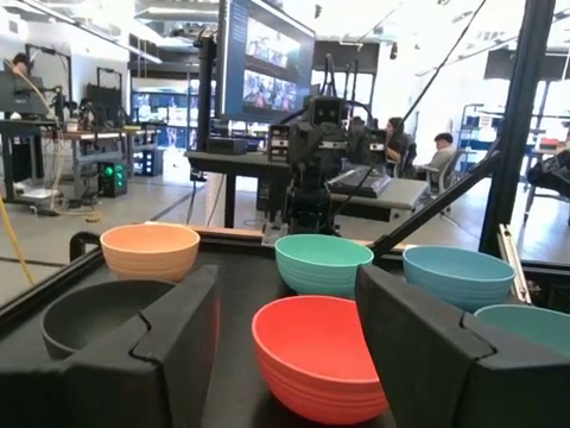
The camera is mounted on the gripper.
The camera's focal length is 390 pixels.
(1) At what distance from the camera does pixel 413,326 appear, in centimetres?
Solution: 7.7 centimetres
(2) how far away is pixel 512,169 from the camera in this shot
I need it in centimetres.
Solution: 71.9 centimetres
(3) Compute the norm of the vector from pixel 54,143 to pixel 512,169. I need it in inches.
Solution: 185.2 inches
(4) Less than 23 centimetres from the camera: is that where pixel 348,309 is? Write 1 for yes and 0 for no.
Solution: 0
